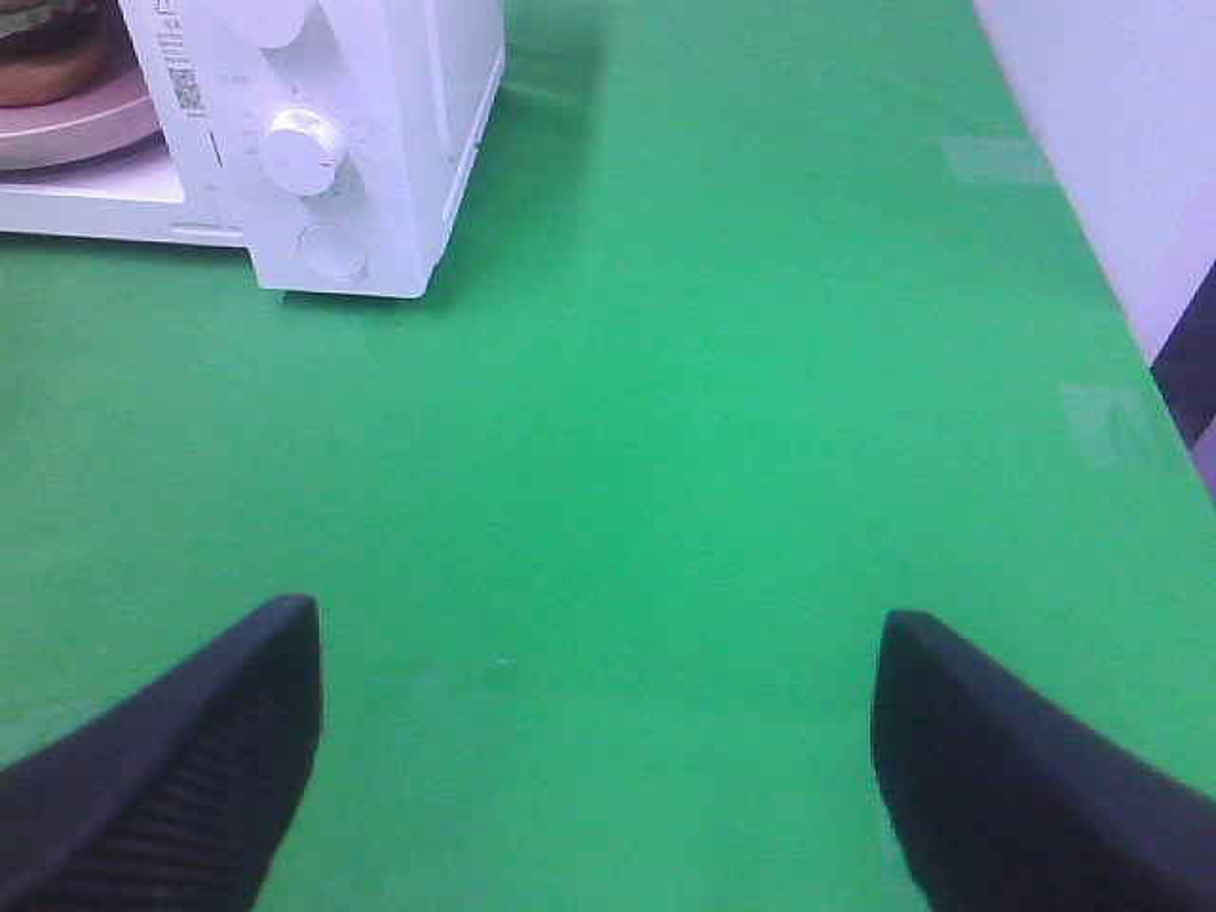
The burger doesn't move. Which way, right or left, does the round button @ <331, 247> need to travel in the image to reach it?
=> left
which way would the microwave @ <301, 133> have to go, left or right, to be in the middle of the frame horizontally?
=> right
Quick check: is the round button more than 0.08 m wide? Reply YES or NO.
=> NO
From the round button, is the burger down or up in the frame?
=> up
